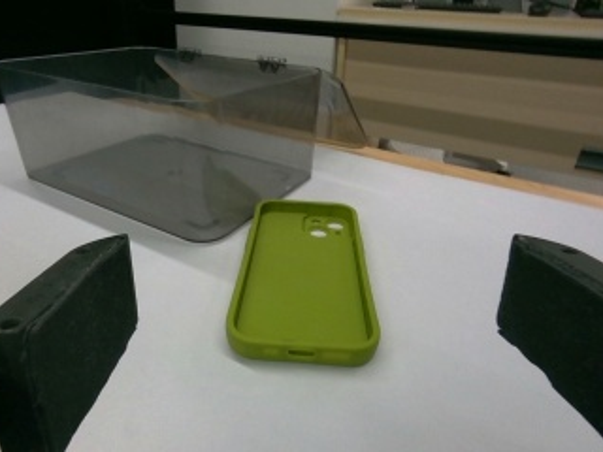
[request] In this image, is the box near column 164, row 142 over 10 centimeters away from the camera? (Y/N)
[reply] Y
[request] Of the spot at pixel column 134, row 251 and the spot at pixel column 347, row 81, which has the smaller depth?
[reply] spot at pixel column 134, row 251
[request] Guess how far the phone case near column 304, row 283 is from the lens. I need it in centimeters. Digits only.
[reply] 24.8
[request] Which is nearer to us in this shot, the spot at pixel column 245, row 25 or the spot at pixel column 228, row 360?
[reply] spot at pixel column 228, row 360
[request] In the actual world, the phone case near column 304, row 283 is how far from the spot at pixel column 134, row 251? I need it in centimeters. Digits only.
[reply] 11.7
